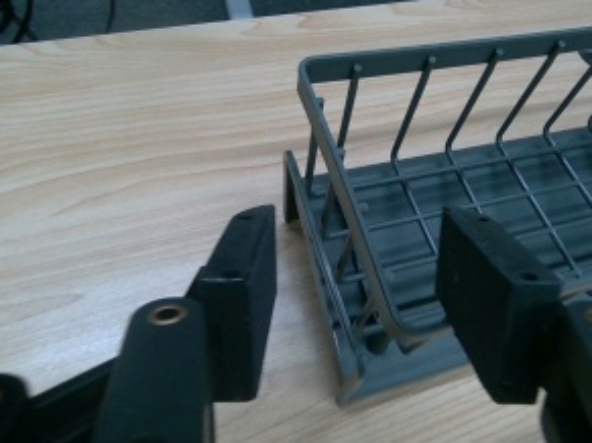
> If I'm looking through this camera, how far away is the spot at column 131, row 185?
23.3 cm
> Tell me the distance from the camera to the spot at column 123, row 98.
26.2 cm
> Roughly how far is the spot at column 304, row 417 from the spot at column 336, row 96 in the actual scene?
18.6 cm
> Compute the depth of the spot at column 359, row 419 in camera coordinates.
18.4 cm
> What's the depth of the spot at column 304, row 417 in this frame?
18.3 cm
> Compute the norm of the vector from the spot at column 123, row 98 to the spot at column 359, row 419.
21.6 cm
